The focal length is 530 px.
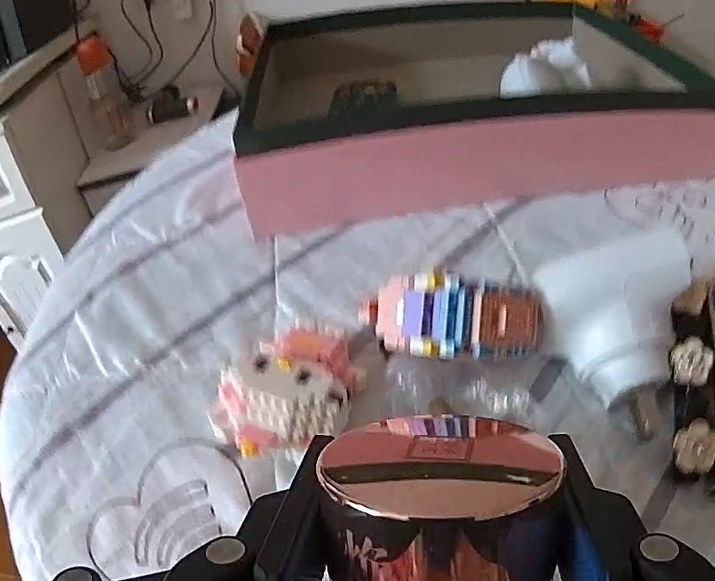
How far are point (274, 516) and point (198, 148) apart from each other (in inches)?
12.49

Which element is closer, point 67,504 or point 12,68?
point 67,504

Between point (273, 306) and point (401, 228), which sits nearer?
point (273, 306)

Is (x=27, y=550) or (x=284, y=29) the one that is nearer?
(x=27, y=550)

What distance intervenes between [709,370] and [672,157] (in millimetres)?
160

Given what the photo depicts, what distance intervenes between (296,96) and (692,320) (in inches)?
12.67

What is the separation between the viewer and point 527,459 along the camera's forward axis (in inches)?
3.66

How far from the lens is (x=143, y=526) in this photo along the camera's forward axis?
15.3 cm

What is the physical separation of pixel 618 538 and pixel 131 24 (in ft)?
4.635

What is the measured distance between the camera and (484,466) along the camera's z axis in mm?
92

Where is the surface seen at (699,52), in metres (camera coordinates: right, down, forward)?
(1.021, -0.759, 1.267)

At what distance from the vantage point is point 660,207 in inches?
9.64

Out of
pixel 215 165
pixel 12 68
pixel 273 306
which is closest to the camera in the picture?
pixel 273 306

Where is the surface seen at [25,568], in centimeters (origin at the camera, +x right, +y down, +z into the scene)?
(-12.6, 9.7, 14.6)

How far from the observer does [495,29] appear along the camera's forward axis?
0.413 m

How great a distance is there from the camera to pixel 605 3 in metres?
1.046

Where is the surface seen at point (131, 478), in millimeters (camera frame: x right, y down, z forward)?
(-82, 64, 167)

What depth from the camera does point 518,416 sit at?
16.7 cm

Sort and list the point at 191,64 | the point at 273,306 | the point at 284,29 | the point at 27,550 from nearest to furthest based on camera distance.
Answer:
the point at 27,550 → the point at 273,306 → the point at 284,29 → the point at 191,64

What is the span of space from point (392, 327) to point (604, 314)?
6.8cm

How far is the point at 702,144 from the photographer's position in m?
0.248

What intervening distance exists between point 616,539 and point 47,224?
3.494 feet

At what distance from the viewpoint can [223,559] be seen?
75 millimetres
